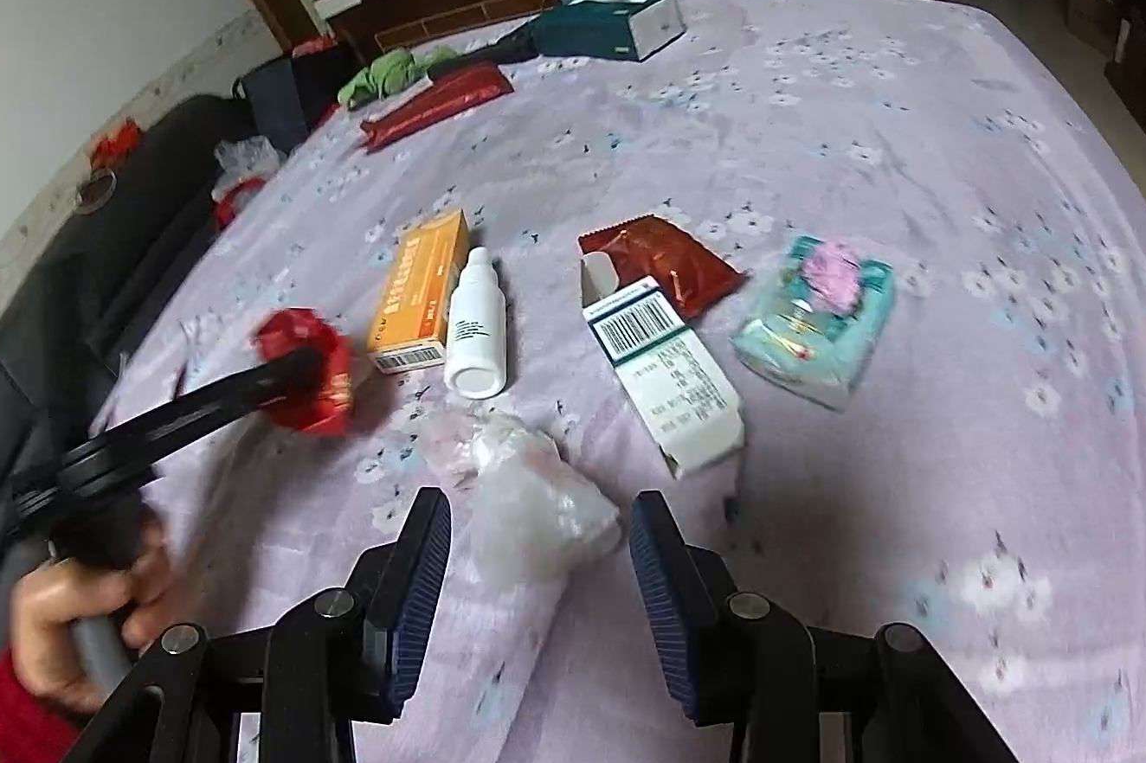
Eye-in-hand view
Compute the norm of the vector from the orange box near (418,292) to the white barcode carton near (665,366). Answer in cm.
About 15.7 centimetres apart.
Compute the norm of the vector from the red pouch near (435,106) to the white bottle near (476,323). Answer in cm.
About 36.0 centimetres apart.
Compute the norm of the vector from the dark red sachet near (665,262) to the green cloth near (388,76). Answer in cm.
About 55.7 centimetres apart.
Compute the norm of the vector from the teal tissue box near (608,24) to the teal tissue packet near (816,314). Answer in cm.
About 39.3 centimetres apart.
Would you mind estimating how wide the white bottle is, in cm?
Around 3.0 centimetres, I'd say.
